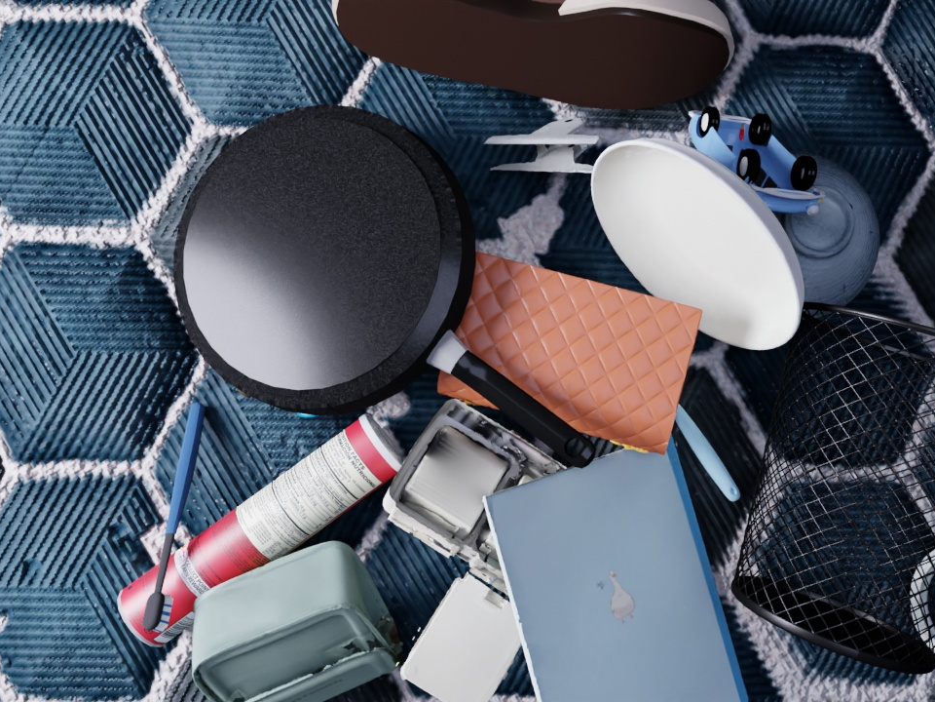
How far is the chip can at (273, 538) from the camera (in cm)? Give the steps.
Opposite edges: (127, 626), (391, 432)
Real size parallel to the image plane ≈ 24.0 cm
Apparent size = √((391 - 127)² + (626 - 432)²) = 328 px
Focal length ≈ 890 px
Depth = focal length · real size / apparent size = 890 · 24.0 / 328 = 65.1 cm
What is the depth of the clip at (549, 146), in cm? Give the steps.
Opposite edges: (486, 140), (597, 142)
Real size parallel to the image plane ≈ 8.4 cm
Apparent size = √((597 - 486)² + (142 - 140)²) = 111 px
Depth = focal length · real size / apparent size = 890 · 8.4 / 111 = 67.4 cm
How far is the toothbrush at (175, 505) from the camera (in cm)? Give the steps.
Opposite edges: (200, 404), (149, 630)
Real size parallel to the image plane ≈ 16.5 cm
Apparent size = √((200 - 149)² + (630 - 404)²) = 232 px
Depth = focal length · real size / apparent size = 890 · 16.5 / 232 = 63.3 cm
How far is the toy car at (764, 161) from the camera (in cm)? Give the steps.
Opposite edges: (693, 112), (817, 212)
Real size parallel to the image plane ≈ 11.7 cm
Apparent size = √((817 - 693)² + (212 - 112)²) = 159 px
Depth = focal length · real size / apparent size = 890 · 11.7 / 159 = 65.5 cm
